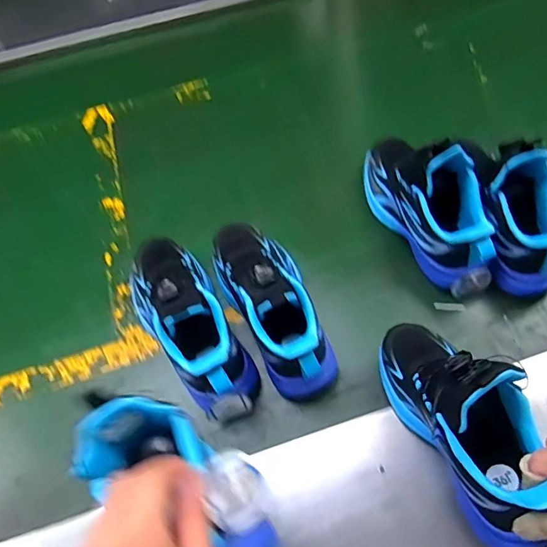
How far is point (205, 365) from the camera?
45.4cm

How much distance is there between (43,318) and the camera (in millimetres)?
653

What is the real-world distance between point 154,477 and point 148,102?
0.684 metres

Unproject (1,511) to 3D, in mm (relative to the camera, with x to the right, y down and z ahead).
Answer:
(-278, 250, 514)

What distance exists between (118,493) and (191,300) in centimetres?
24.9

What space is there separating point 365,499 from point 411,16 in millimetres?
895

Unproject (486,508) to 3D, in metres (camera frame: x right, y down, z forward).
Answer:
(0.169, 0.186, 0.344)

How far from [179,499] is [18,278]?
53.5 cm

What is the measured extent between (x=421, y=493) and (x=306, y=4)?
3.127 feet

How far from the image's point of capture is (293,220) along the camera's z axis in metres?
0.683

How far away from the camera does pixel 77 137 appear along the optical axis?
80.5 centimetres

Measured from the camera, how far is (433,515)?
0.423m

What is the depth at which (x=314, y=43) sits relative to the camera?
3.512ft

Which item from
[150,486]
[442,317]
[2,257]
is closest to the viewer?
[150,486]

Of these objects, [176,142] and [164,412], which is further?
[176,142]

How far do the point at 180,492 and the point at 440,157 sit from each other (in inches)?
15.68

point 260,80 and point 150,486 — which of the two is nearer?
point 150,486

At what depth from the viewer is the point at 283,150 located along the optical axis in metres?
0.736

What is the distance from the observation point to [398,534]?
16.70 inches

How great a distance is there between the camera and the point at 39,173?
79.7 cm

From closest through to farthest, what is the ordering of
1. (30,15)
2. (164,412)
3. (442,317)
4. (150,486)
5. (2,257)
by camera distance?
(150,486) < (164,412) < (442,317) < (2,257) < (30,15)

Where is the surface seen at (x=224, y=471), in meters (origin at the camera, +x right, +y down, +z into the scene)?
(-0.032, 0.138, 0.326)

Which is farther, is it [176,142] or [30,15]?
[30,15]
